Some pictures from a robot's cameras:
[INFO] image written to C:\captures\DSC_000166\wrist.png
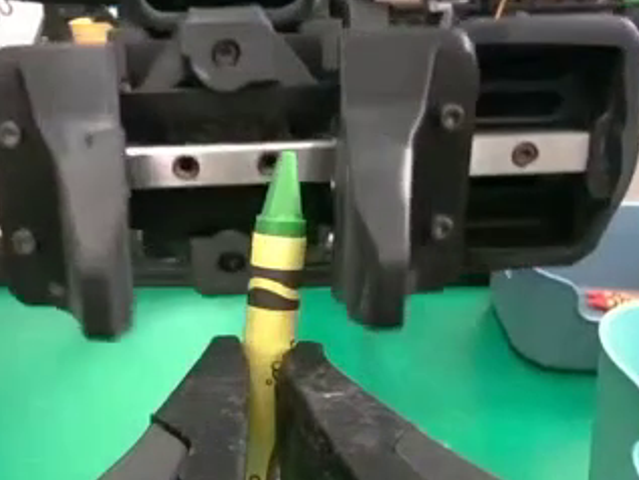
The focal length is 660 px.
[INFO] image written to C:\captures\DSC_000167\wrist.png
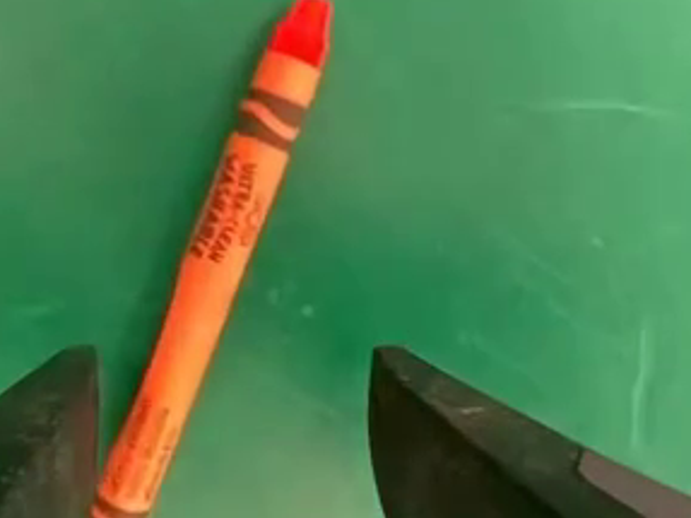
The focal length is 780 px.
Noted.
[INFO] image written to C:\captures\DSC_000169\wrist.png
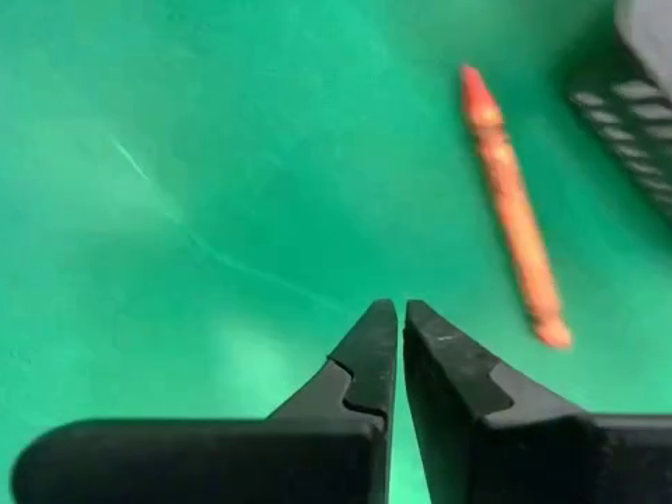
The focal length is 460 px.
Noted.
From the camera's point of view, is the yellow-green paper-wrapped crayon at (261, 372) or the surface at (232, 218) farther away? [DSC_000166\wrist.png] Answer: surface at (232, 218)
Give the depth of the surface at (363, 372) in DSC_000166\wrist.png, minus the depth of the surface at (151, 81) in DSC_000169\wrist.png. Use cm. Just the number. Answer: 34.2
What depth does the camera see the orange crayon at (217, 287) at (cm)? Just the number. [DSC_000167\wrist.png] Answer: 10.5
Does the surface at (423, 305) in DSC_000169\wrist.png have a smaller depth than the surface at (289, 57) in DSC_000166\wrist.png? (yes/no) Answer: Yes.
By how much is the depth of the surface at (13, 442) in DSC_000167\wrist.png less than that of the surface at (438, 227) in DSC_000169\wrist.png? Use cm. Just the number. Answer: 7.3
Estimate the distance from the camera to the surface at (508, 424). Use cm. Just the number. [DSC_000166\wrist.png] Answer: 43.4
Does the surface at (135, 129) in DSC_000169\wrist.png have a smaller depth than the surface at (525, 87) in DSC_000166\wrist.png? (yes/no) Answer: Yes.
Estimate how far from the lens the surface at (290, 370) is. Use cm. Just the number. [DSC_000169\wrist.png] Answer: 14.4
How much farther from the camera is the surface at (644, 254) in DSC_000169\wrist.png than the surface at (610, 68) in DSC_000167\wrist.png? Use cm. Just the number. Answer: 2.8
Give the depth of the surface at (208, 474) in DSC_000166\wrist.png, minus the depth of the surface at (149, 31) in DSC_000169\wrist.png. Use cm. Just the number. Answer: -7.0
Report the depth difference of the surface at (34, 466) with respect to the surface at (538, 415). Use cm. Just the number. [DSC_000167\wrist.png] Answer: -5.9
